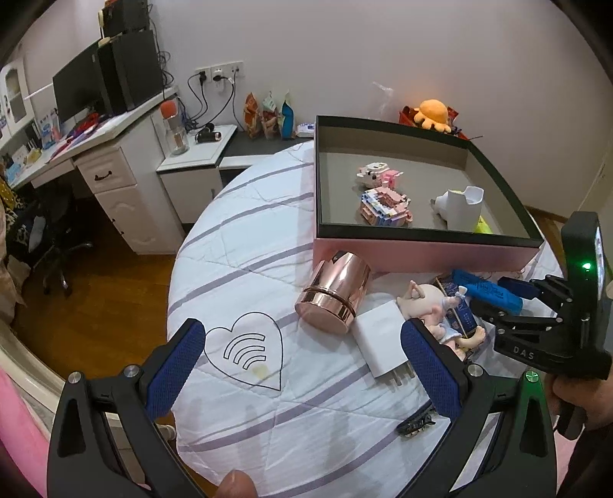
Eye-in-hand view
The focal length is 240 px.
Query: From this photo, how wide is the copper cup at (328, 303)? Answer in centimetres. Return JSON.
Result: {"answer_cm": 4.1}
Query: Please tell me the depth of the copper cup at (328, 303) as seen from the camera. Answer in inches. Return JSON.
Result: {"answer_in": 6.2}
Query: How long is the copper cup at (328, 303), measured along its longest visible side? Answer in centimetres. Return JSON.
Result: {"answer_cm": 6.4}
